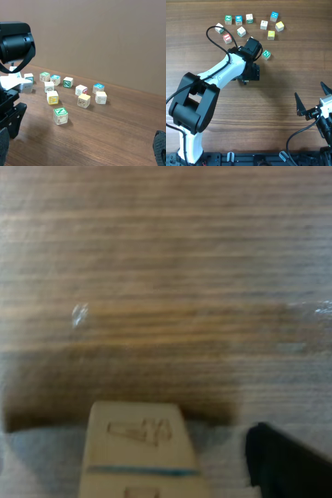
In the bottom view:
From where this photo was taken, how far away is the pale block @ (133,439)? [inches]
About 3.3 inches.
left/right distance from the fingertips to the pale block @ (133,439)
[inches]
Approximately 0.1 inches right.
